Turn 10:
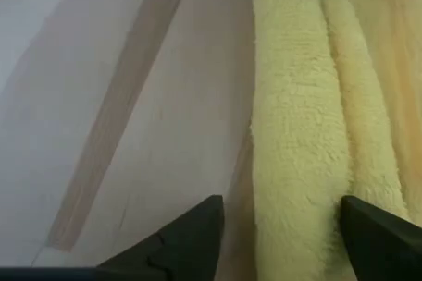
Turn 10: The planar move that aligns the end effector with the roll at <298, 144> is 5 millimetres right and 23 millimetres up.
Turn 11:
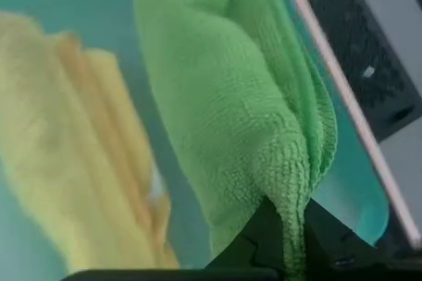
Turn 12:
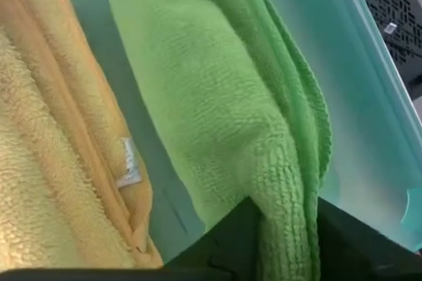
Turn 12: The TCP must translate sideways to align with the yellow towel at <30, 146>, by 102 millimetres left.
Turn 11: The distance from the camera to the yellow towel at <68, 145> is 177 millimetres.
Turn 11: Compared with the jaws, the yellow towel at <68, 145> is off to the left.
